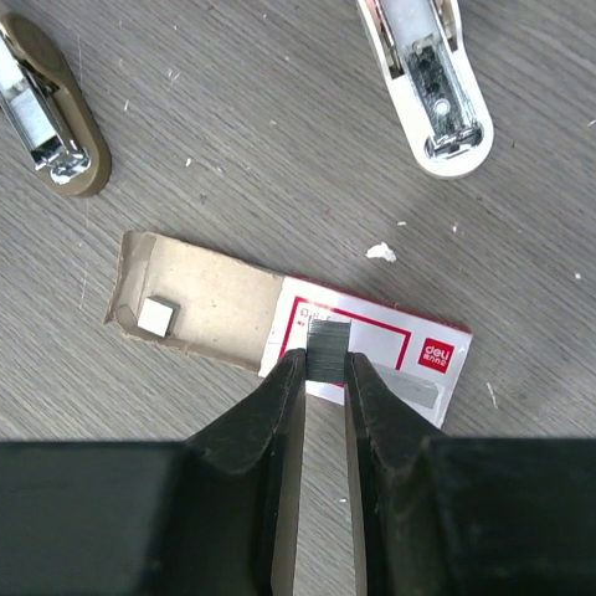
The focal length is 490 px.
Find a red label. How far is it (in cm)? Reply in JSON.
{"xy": [436, 353], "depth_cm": 16.6}
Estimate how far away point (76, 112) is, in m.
0.186
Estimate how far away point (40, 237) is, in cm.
20.4
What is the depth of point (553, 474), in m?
0.033
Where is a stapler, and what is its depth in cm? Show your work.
Location: (415, 36)
Edges: (390, 93), (472, 70)
Size in the image = √((472 - 390)² + (93 - 70)²) = 85 px
True size ≈ 2.7 cm
Distance from the camera = focal length × true size / size in the image = 490 × 2.7 / 85 = 15.6 cm
